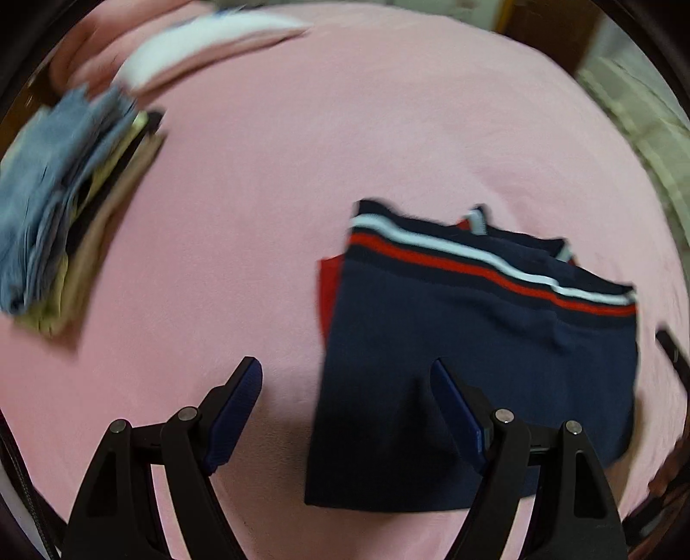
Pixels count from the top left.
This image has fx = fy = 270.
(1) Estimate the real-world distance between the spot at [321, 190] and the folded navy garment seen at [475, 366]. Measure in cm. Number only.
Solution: 17.5
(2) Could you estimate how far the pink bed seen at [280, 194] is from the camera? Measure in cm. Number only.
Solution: 20.7
